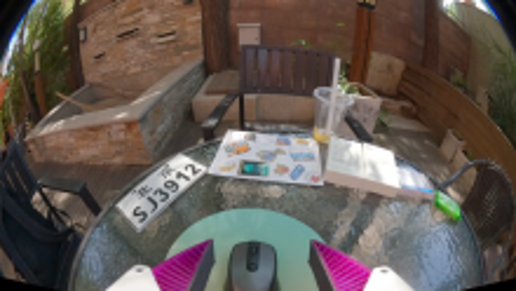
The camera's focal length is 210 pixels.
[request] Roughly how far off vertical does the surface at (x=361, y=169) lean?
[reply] 89°
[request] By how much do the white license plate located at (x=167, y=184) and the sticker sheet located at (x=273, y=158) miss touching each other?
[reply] 0.01 metres
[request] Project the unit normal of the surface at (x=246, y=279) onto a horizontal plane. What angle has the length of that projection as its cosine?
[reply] 83°
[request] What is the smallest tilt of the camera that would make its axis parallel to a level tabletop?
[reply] 34°
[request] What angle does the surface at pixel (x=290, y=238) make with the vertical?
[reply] 89°
